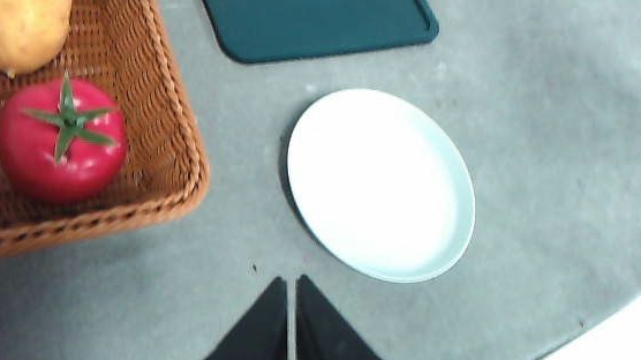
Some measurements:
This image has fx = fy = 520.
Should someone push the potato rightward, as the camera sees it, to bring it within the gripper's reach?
Yes.
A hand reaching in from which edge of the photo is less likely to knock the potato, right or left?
Right.
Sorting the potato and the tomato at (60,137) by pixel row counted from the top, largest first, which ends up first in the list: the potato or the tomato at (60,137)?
The tomato.
